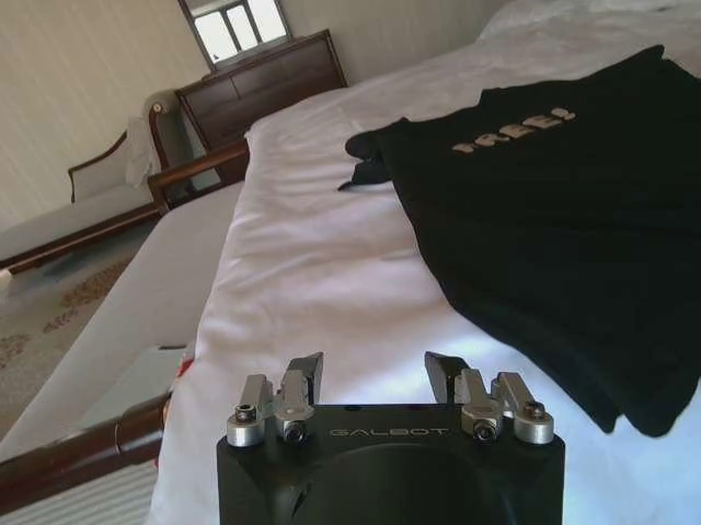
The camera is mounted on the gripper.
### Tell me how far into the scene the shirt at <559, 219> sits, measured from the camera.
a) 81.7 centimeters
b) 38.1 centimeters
b

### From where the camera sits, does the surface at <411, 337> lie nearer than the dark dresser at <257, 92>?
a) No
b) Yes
b

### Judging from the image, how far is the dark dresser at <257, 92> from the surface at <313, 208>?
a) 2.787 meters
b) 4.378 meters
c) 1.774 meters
a

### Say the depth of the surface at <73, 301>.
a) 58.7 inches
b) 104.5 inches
b

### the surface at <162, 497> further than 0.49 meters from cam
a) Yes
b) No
b

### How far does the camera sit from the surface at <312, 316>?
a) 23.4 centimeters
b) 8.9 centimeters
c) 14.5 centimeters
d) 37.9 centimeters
d

